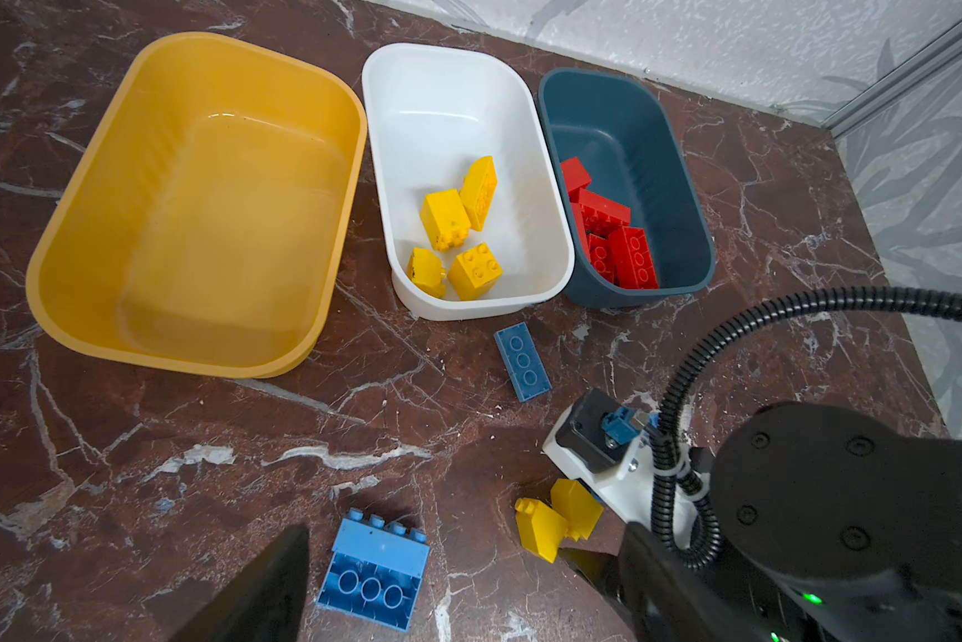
> Which way, left or right, should the yellow tub @ (209, 232) be pushed, as seen from the camera, to bring it to the middle of the picture?
right
> Splitting the image down the middle and listing items per half, on which half's list, left or right, does the yellow tub @ (209, 232) appear?
left
